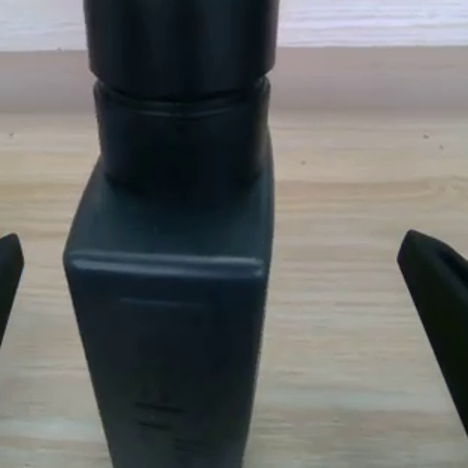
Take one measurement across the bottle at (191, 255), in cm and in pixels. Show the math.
Real size ≈ 3.2 cm
Opposite edges: (64, 253), (270, 257)
Apparent size = √((270 - 64)² + (257 - 253)²) = 206 px
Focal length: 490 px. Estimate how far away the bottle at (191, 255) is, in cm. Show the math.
Distance = focal length × real size / apparent size = 490 × 3.2 / 206 = 7.6 cm
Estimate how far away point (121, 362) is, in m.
0.090
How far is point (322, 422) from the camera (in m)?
0.173
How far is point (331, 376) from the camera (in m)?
0.188
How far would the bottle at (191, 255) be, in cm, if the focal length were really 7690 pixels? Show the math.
Distance = focal length × real size / apparent size = 7690 × 3.2 / 206 = 119.5 cm
